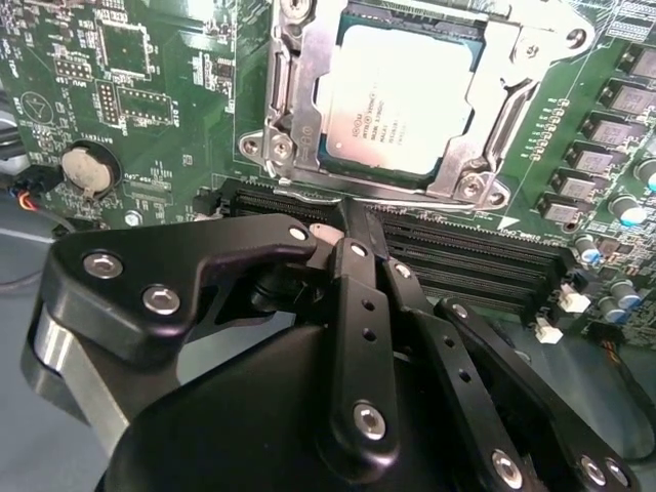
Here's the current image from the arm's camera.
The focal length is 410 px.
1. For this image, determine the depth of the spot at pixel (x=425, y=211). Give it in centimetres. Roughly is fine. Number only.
16
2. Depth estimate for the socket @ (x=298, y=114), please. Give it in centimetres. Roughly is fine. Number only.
14
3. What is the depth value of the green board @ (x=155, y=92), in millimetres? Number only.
146
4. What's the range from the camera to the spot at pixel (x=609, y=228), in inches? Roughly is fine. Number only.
6
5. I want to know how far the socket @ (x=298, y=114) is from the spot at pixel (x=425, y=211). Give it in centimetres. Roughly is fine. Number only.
6
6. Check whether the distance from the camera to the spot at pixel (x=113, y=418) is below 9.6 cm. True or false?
true
